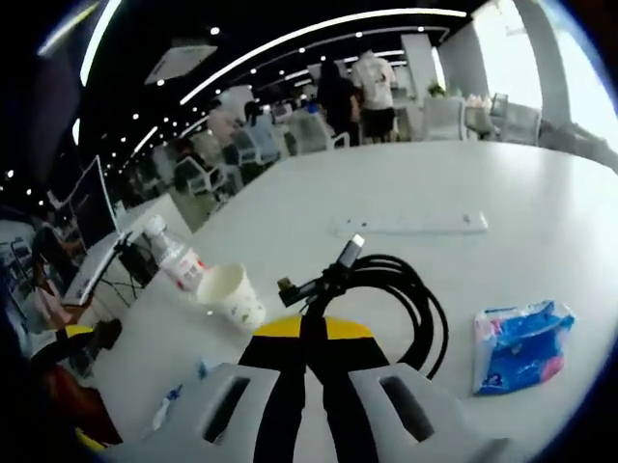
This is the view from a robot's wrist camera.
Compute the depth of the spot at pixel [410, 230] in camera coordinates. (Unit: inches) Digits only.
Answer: 12.6
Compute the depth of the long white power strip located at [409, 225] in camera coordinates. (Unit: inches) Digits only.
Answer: 13.0
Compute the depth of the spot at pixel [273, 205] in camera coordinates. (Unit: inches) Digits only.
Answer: 21.7
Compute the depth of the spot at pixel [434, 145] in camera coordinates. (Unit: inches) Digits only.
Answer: 25.4
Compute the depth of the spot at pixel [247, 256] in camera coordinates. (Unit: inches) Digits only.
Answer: 15.4
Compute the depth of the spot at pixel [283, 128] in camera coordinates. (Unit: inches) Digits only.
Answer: 117.3
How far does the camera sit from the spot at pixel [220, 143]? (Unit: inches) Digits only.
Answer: 111.2
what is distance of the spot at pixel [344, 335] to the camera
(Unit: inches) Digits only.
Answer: 3.2
